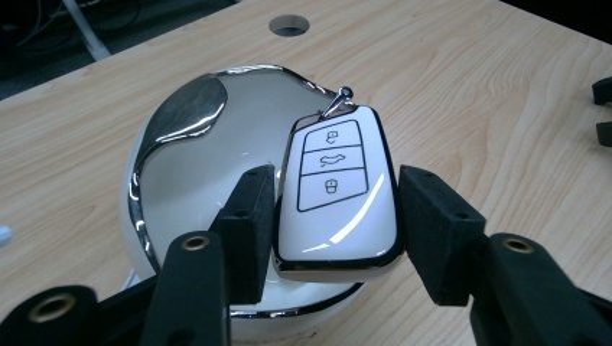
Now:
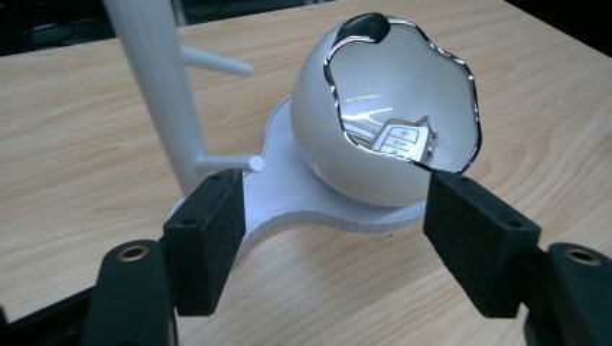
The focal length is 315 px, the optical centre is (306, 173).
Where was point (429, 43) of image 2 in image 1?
[305, 83]
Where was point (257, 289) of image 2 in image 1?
out of view
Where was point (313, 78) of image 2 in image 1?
[120, 210]
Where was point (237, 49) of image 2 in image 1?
[105, 105]
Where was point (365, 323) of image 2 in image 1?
out of view
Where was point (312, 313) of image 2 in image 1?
out of view
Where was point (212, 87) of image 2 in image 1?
[74, 169]
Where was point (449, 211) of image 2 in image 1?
on the gripper
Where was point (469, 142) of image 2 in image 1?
hidden
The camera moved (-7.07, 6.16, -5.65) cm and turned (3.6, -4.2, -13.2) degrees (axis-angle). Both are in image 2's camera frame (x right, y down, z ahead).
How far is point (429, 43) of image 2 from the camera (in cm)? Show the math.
In image 1: (305, 83)
Lens distortion: small
Corrected for the turn = (305, 83) rotated by (-3.6, 4.2, 13.2) degrees = (346, 108)
Parallax in x = 346 - 429 = -83 px
Pixels from centre = 346 - 306 = 40 px
Depth = (focal length · move right - pixels from centre · move ahead) / parallax = (315 · (-7.07) - 40 · (-5.65)) / (-83) = (-2227.05 - (-226)) / (-83) = -2001.05 / (-83) = 24.1 cm
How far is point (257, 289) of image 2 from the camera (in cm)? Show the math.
In image 1: out of view, so can't triangulate
Depth by eye ≈ 20.7 cm
